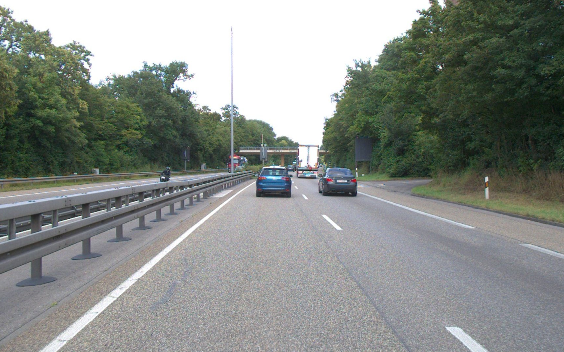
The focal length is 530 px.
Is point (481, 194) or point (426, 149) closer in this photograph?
point (481, 194)

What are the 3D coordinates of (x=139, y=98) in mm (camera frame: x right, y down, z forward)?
(-20463, -10716, 75961)

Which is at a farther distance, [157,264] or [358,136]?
[358,136]

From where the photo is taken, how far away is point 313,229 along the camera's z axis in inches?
509

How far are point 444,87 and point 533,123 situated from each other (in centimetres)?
509

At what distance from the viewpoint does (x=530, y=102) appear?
949 inches

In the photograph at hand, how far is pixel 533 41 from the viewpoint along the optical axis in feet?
72.1

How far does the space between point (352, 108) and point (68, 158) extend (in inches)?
1450

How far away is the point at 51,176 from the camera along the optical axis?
42233 mm

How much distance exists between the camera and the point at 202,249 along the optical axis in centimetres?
962

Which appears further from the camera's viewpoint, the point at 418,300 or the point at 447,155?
the point at 447,155

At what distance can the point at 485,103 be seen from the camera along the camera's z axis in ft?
80.0

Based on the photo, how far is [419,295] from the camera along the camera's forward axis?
6.42 meters

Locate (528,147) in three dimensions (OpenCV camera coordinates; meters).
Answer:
(11.61, -1.26, 24.89)

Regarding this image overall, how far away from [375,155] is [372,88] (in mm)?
7576

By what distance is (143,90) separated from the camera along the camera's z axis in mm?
77598

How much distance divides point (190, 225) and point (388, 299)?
8.04 m

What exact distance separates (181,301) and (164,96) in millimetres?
76150

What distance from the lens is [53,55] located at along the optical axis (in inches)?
1893

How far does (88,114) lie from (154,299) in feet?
168

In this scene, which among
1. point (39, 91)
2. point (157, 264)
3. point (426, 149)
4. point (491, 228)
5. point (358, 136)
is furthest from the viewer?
point (358, 136)

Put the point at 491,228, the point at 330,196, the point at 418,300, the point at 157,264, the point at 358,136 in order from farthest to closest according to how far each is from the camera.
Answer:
the point at 358,136, the point at 330,196, the point at 491,228, the point at 157,264, the point at 418,300

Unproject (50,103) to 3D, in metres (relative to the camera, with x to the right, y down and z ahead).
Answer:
(-18.48, -5.49, 42.19)
